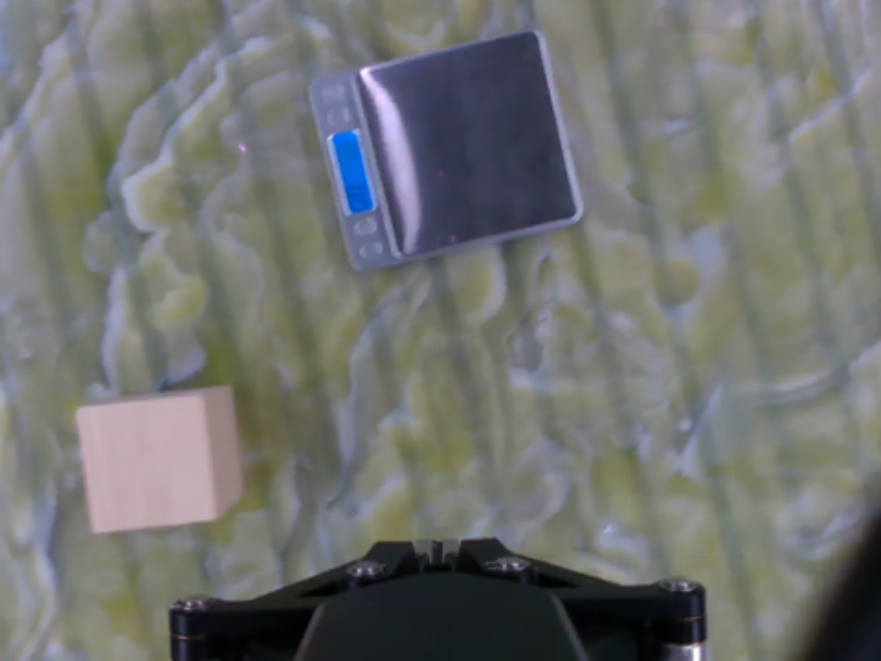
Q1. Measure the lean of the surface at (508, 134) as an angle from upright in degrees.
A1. 90

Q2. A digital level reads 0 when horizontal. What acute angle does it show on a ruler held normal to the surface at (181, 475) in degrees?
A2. 88

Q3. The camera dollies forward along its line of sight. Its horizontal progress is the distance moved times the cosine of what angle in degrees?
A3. 89

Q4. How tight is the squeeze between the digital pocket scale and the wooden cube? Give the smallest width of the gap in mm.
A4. 91

